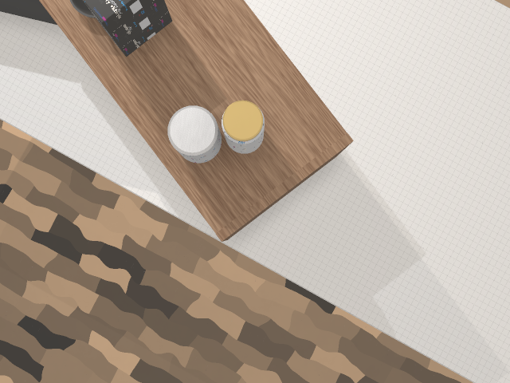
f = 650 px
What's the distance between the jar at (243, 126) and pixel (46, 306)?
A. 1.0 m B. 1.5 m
B. 1.5 m
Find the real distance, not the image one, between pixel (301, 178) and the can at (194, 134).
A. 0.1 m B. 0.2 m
B. 0.2 m
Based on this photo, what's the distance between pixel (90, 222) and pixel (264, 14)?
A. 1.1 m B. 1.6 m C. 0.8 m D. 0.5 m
A. 1.1 m
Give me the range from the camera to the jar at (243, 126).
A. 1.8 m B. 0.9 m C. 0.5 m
B. 0.9 m
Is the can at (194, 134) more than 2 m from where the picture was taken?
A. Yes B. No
B. No
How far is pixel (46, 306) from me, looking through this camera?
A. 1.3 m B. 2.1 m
B. 2.1 m
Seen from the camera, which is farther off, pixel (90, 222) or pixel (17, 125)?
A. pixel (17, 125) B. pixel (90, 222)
B. pixel (90, 222)
